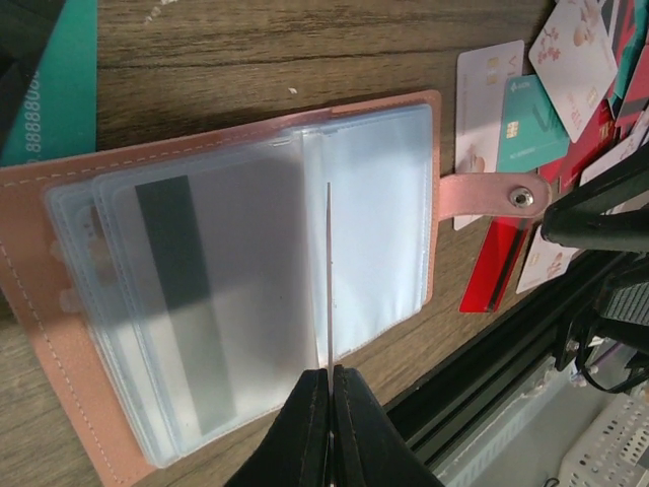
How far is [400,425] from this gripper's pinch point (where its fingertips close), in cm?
18.4

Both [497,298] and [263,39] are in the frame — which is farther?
[497,298]

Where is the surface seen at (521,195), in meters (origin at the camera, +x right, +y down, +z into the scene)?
(0.089, -0.024, 0.182)

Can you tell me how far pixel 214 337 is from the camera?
4.81 inches

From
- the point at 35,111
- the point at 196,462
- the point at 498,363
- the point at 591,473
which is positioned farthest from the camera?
the point at 591,473

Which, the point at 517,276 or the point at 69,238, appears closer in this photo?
the point at 69,238

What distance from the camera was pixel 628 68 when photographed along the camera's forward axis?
0.899 ft

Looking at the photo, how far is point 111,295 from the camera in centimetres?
9.9

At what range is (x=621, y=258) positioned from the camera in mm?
415

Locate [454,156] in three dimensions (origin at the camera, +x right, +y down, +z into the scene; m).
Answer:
(0.060, -0.043, 0.189)

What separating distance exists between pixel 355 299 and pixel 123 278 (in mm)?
91

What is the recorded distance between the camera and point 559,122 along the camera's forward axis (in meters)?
0.241

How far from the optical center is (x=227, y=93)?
113mm

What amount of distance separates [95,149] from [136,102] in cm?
1.5

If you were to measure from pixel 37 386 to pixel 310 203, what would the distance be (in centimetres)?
9.3

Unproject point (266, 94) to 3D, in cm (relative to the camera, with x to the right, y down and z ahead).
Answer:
(-1.9, -4.6, 12.0)

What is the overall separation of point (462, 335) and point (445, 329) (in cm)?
2.5

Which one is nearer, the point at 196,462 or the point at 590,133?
the point at 196,462

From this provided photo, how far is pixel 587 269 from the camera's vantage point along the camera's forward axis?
38.1cm

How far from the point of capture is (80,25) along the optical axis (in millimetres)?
87

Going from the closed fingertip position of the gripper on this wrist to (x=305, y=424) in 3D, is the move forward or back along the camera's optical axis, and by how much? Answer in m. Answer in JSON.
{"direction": "back", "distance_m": 0.031}

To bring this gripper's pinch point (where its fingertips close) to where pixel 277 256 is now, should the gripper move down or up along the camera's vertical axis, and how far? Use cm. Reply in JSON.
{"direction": "up", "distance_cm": 3.2}

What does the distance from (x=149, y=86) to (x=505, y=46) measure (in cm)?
16.5

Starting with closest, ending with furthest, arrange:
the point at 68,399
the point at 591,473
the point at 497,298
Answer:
the point at 68,399 < the point at 497,298 < the point at 591,473

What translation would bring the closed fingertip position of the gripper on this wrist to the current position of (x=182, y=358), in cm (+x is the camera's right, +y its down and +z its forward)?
(-4.4, -0.2, 2.2)

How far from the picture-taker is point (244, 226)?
11.6cm

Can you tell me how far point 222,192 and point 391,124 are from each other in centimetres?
7.2
